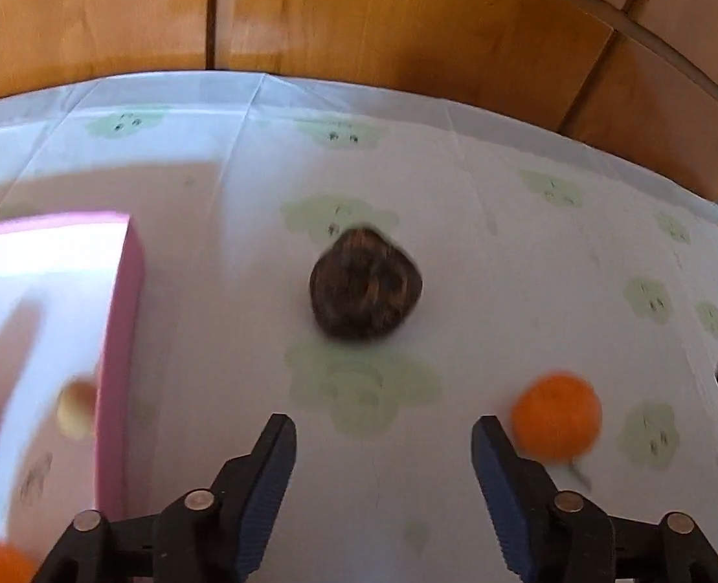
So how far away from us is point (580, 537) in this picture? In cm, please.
5.7 centimetres
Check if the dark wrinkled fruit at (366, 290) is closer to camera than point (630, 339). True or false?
true
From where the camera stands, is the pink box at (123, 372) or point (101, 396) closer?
point (101, 396)
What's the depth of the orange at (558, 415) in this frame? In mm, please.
144 millimetres
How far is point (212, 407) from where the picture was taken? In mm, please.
150 millimetres
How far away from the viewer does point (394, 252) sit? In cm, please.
17.1 centimetres
